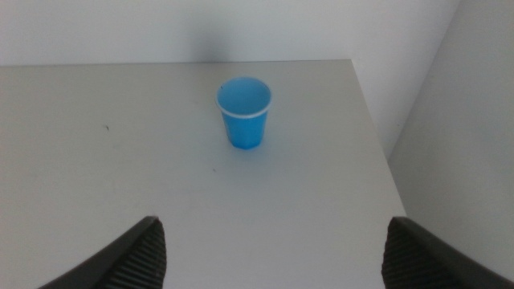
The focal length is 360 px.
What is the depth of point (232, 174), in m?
0.479
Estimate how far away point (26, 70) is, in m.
0.585
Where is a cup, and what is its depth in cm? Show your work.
Location: (243, 97)
Endpoints: (232, 145), (249, 77)
Size in pixels = √((249 − 232)² + (145 − 77)²) = 70 px
True size ≈ 9.6 cm
Depth = focal length × true size ÷ size in pixels = 360 × 9.6 ÷ 70 = 49.4 cm
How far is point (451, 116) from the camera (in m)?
0.597
